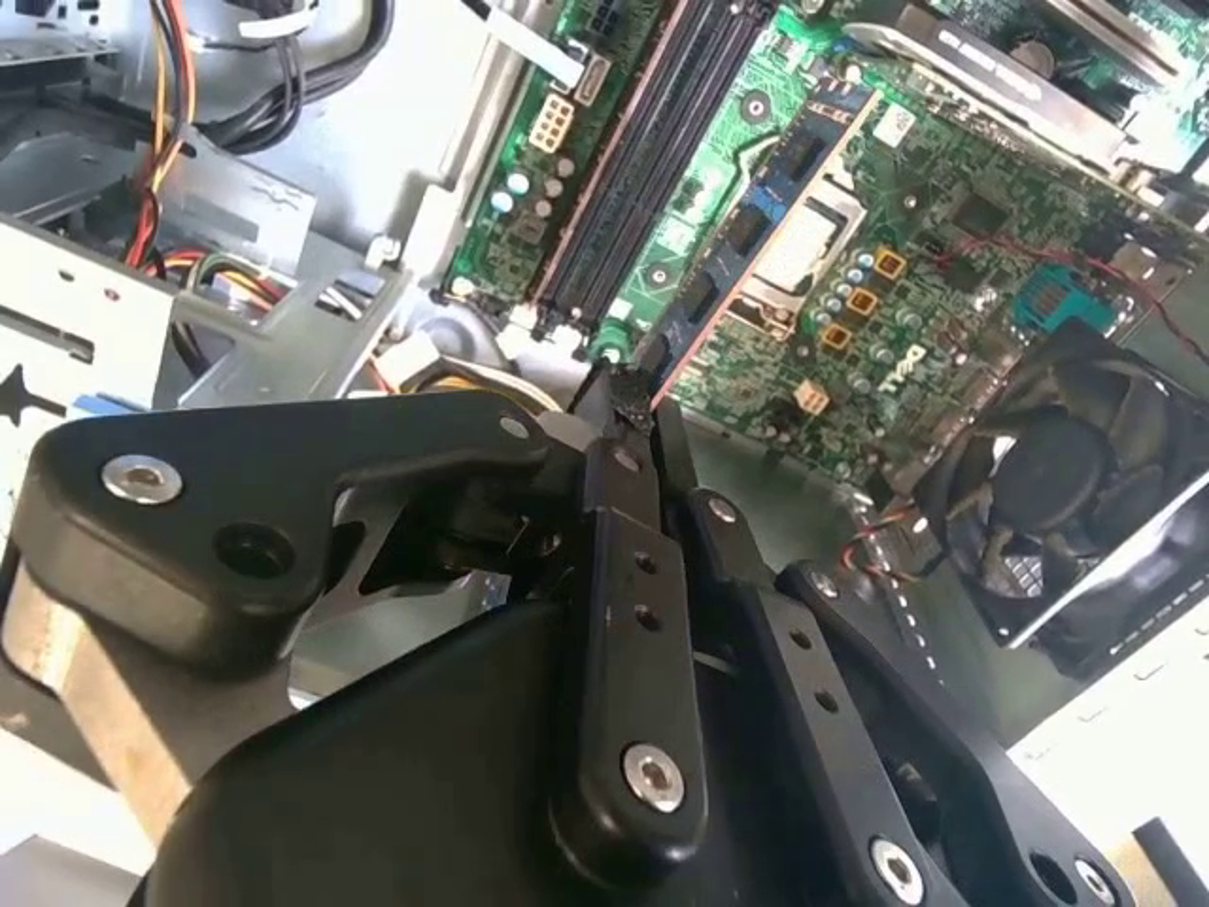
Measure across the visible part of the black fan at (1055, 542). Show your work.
True size ≈ 9.5 cm
Endpoints: (986, 625), (1185, 389)
Apparent size = √((1185 − 986)² + (625 − 389)²) = 309 px
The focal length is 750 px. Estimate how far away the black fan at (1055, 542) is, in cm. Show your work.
Depth = focal length × true size ÷ apparent size = 750 × 9.5 ÷ 309 = 23.1 cm
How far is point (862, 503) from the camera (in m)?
0.377
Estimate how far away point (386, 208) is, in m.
0.323
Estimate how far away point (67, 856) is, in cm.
36.6
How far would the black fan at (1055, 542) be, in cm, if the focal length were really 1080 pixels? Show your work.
Depth = focal length × true size ÷ apparent size = 1080 × 9.5 ÷ 309 = 33.2 cm
